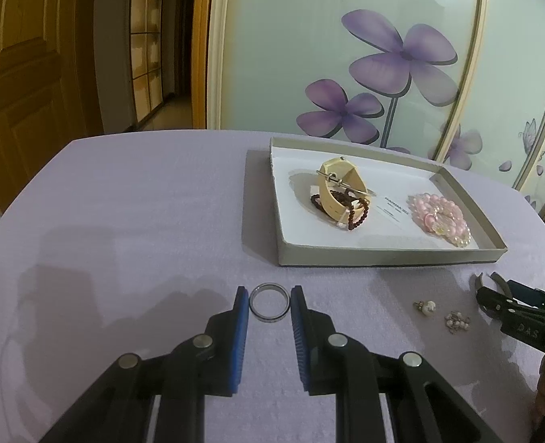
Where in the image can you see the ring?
(269, 309)

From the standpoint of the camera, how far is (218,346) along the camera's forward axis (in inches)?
3.04

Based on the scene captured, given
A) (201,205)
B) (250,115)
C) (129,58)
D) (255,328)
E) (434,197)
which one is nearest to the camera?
(255,328)

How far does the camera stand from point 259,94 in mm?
642

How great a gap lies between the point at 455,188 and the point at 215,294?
0.377m

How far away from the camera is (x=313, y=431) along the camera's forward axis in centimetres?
10.2

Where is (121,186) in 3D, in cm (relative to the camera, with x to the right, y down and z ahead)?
(-17.6, -4.3, 24.9)

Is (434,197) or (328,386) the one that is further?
(434,197)

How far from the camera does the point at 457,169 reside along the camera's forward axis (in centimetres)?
43.5

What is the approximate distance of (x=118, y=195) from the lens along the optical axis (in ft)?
0.776

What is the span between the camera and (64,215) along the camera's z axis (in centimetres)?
20.4

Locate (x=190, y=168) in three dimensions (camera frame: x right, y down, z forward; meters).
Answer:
(-0.099, -0.065, 0.286)

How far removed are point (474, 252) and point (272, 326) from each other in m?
0.225

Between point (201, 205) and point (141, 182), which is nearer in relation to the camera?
point (201, 205)

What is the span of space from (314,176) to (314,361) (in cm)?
25.3

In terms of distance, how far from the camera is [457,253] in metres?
0.197

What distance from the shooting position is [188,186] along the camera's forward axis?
0.849ft

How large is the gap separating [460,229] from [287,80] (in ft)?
1.923
